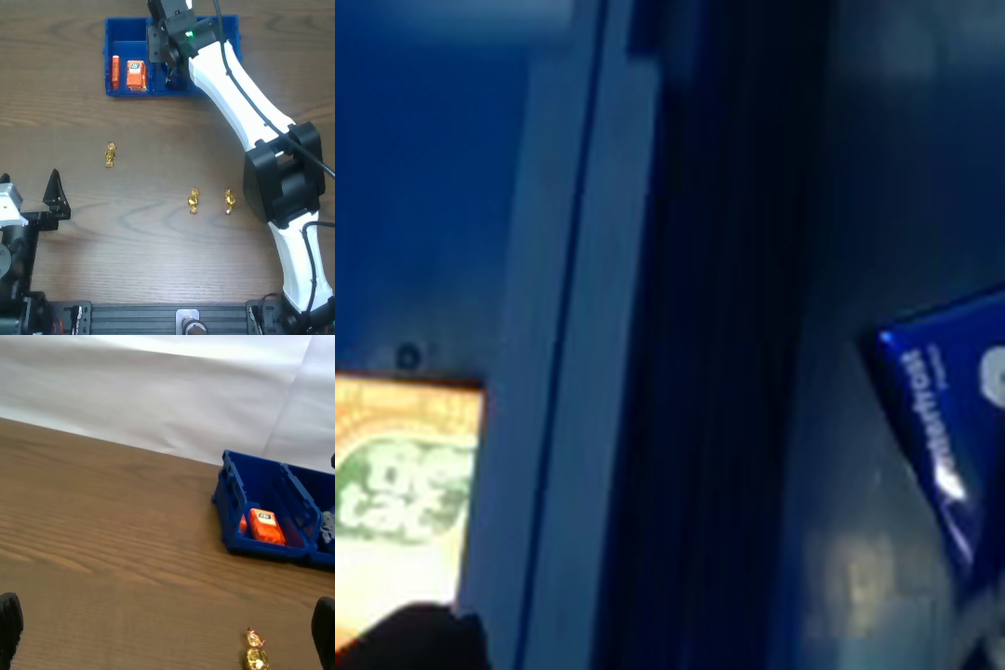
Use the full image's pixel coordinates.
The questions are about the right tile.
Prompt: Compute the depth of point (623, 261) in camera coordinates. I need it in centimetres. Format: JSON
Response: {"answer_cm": 15.9}

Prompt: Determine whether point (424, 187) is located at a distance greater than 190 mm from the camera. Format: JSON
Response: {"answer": true}

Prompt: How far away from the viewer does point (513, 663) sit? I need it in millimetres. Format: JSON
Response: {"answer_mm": 157}

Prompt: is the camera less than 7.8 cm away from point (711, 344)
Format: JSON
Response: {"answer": false}

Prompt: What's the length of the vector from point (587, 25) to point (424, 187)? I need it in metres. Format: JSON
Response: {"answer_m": 0.093}

